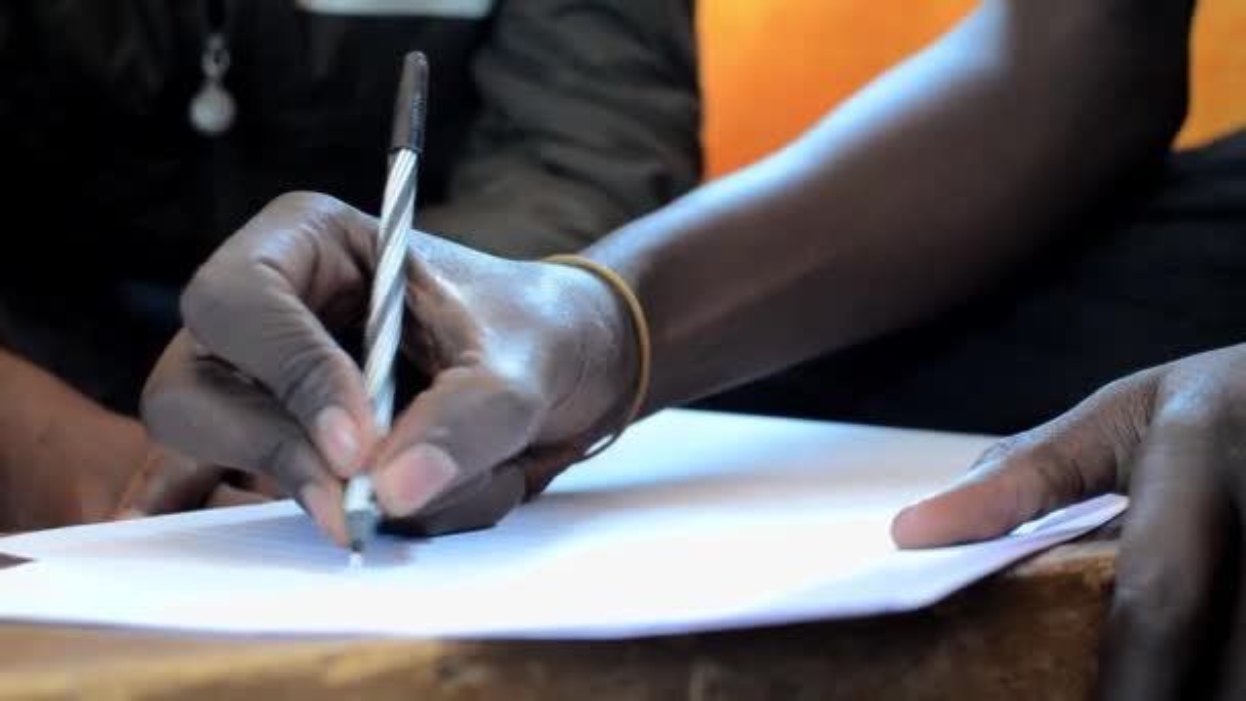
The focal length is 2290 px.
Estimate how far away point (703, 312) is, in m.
0.67
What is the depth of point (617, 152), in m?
0.83
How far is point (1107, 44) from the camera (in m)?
0.71
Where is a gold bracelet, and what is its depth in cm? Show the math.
Position in the image: (638, 339)
Opposite edges: (603, 265), (634, 421)
Apparent size = sqrt((634 - 603)^2 + (421 - 265)^2) = 159 px
Real size ≈ 4.3 cm
Depth = focal length * real size / apparent size = 2290 * 4.3 / 159 = 61.9 cm
